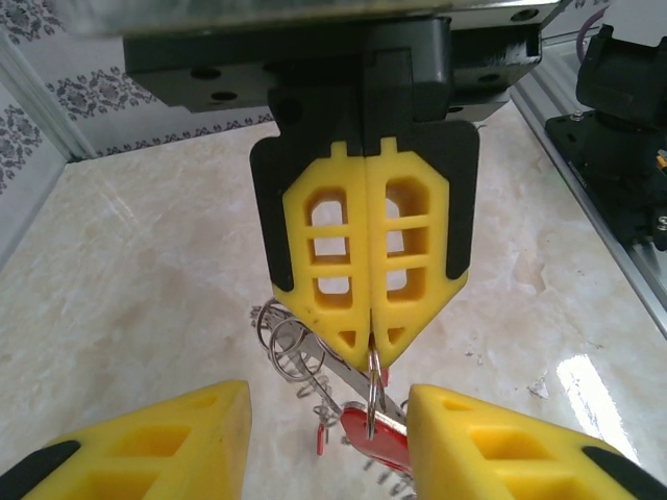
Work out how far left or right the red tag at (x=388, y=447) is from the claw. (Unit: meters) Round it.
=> right by 0.02
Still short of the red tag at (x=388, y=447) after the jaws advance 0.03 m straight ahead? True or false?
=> false
